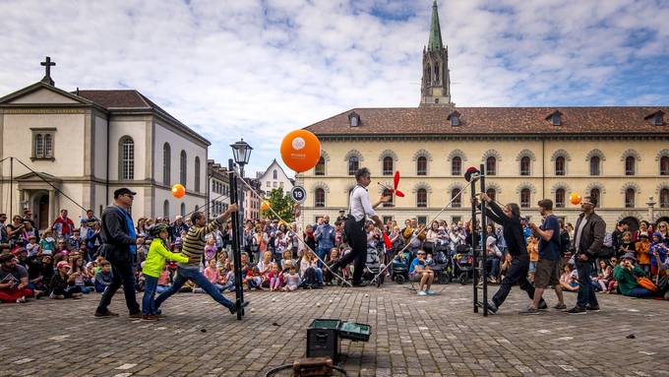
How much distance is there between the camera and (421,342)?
265 inches

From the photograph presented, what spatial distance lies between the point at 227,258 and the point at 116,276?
628 cm

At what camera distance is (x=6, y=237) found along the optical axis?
1469 centimetres

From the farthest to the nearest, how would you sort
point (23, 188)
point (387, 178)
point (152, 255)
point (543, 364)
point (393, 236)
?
point (387, 178), point (23, 188), point (393, 236), point (152, 255), point (543, 364)

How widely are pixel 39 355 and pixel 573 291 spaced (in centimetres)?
1298

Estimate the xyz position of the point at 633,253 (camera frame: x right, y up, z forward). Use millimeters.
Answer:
(7999, -1739, 13805)

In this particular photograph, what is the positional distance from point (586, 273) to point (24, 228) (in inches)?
595

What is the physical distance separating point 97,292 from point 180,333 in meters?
7.74

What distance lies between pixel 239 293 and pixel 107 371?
10.9 ft

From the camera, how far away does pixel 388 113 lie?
5369 cm

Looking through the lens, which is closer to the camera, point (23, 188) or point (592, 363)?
point (592, 363)

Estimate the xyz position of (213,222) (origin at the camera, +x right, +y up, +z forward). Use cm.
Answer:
(-202, -58, 866)

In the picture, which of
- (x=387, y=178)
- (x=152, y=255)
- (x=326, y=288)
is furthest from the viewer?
(x=387, y=178)

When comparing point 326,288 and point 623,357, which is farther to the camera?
point 326,288

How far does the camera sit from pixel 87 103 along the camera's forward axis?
42.7m

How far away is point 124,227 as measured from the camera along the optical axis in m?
9.11

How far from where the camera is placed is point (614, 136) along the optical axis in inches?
1981

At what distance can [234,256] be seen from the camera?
886 centimetres

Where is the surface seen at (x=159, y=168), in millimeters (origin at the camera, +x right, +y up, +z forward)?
(-16371, 1845, 48312)

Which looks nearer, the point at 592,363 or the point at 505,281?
the point at 592,363

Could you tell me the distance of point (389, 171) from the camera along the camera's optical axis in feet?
169

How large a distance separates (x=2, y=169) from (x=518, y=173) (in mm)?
46597

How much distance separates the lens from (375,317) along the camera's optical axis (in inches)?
342
